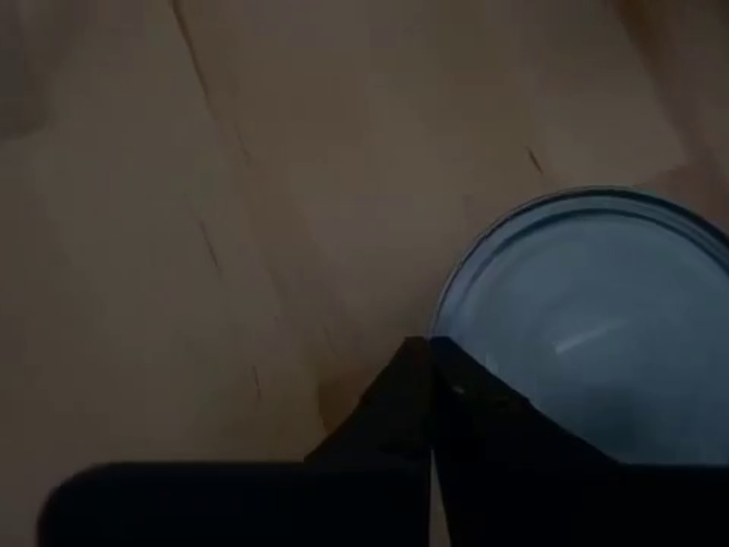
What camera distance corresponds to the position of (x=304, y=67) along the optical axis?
0.147 meters

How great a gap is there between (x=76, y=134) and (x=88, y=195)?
0.062ft

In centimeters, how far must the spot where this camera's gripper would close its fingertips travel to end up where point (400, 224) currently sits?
4.6

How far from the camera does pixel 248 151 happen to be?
0.143 m

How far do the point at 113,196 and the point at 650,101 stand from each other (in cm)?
16.0

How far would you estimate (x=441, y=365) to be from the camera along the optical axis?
0.289 ft

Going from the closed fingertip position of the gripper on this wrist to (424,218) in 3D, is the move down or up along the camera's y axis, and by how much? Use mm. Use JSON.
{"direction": "up", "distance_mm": 36}

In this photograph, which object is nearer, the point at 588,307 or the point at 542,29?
the point at 588,307

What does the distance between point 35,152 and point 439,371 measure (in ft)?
0.434

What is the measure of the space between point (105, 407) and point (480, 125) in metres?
0.130

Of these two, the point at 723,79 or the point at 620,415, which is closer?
the point at 620,415

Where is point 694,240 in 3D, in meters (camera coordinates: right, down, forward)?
(0.083, -0.008, 0.118)

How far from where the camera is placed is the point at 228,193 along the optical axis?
14.1 cm

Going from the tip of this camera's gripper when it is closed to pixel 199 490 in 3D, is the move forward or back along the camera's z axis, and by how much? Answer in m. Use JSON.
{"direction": "back", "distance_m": 0.073}

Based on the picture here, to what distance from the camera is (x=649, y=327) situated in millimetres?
119

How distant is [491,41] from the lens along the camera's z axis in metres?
0.147

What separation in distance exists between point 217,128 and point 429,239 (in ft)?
0.226

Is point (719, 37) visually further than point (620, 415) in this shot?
Yes

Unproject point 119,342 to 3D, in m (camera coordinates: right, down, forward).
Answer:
(-0.066, 0.019, 0.135)

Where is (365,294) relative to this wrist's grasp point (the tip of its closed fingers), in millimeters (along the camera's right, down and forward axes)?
(-16, -14, 27)

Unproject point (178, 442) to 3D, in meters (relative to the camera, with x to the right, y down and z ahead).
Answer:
(-0.048, 0.044, 0.130)

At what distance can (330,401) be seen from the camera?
0.430 feet

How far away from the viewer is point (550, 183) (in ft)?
0.458

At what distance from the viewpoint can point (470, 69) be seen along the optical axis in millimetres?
146

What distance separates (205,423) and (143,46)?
0.111 metres
